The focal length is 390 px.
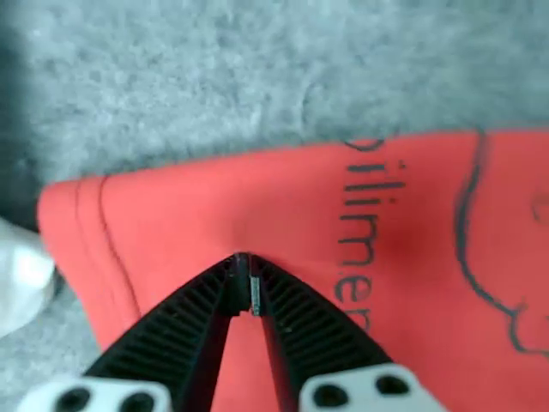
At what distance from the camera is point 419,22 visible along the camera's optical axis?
0.11m

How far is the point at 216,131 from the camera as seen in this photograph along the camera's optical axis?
116 millimetres

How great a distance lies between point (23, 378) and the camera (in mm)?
151

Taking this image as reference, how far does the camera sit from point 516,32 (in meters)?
0.11

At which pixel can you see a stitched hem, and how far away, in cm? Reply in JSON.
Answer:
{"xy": [86, 222], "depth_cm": 11.4}

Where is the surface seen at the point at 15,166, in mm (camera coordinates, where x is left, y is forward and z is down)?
(75, 118, -11)

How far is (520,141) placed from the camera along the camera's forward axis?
0.371 feet

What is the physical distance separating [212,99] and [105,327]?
0.271ft

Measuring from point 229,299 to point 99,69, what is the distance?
0.07 meters

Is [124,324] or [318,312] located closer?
[318,312]

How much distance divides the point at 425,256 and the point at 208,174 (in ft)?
0.24

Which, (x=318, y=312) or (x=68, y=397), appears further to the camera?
(x=318, y=312)

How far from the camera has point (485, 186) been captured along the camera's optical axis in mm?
116

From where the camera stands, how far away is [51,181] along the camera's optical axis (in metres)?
0.12

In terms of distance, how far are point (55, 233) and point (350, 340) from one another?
0.290 feet

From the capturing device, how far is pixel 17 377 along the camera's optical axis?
15.1 cm

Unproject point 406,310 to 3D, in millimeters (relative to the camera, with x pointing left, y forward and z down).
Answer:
(-47, 130, 36)
